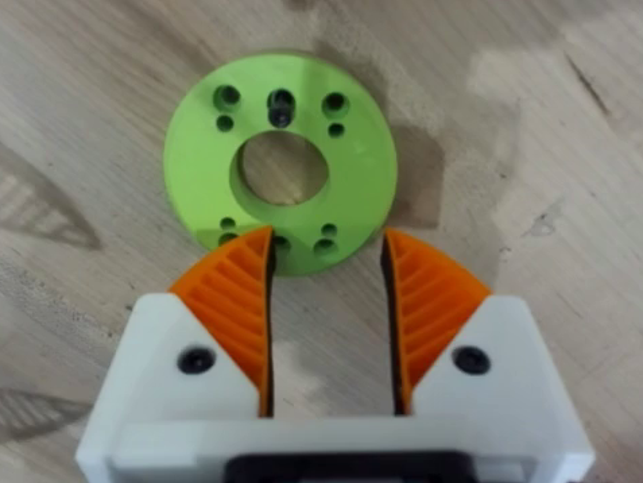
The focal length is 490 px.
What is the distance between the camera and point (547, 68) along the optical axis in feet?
0.603

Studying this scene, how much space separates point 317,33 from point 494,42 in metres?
0.065

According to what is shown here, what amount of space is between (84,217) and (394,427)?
0.166 m

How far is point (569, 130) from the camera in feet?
0.637

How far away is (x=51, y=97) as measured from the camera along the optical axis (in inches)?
7.51

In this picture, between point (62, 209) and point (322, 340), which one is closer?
point (62, 209)

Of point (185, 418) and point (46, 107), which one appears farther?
point (46, 107)

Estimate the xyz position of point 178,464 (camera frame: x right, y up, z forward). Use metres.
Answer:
(-0.031, -0.049, 0.109)

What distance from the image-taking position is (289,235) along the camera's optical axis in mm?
198

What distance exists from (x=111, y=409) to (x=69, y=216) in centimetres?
11.9

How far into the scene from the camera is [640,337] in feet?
0.778

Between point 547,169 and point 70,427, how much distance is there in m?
0.271

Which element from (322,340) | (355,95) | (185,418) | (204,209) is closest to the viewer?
(185,418)

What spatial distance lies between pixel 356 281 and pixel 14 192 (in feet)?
0.500

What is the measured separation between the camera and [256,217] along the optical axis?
20.4cm

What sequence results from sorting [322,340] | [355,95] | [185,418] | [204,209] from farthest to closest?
[322,340], [204,209], [355,95], [185,418]

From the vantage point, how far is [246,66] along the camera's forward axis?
0.167 m

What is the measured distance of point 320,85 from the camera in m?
0.175

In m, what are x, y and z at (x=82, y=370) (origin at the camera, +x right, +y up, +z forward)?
(-0.121, -0.065, 0.251)

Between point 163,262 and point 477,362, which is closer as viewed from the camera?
point 477,362

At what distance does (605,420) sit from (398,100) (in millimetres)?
204

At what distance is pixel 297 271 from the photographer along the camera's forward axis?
199mm

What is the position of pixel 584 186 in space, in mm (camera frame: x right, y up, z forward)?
(109, 23, 204)
